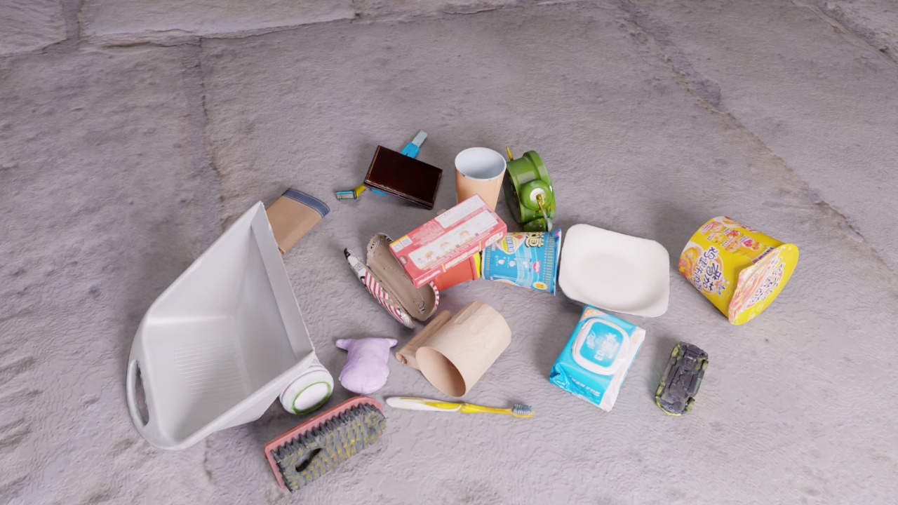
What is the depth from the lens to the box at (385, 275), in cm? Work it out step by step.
Opposite edges: (347, 248), (417, 320)
Physical size across the line of sight ≈ 14.5 cm
Apparent size = √((417 − 347)² + (320 − 248)²) = 100 px
Focal length ≈ 640 px
Depth = focal length × physical size / apparent size = 640 × 14.5 / 100 = 92.8 cm
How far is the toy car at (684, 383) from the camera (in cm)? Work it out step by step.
Opposite edges: (693, 344), (668, 414)
Physical size across the line of sight ≈ 9.8 cm
Apparent size = √((693 − 668)² + (414 − 344)²) = 74 px
Depth = focal length × physical size / apparent size = 640 × 9.8 / 74 = 84.8 cm
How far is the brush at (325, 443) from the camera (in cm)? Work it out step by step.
Opposite edges: (273, 471), (382, 407)
Physical size across the line of sight ≈ 15.1 cm
Apparent size = √((382 − 273)² + (471 − 407)²) = 126 px
Depth = focal length × physical size / apparent size = 640 × 15.1 / 126 = 76.7 cm
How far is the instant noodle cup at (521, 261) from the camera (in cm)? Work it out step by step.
Opposite edges: (481, 259), (558, 259)
Physical size across the line of sight ≈ 11.4 cm
Apparent size = 558 − 481 = 77 px
Depth = focal length × physical size / apparent size = 640 × 11.4 / 77 = 94.8 cm
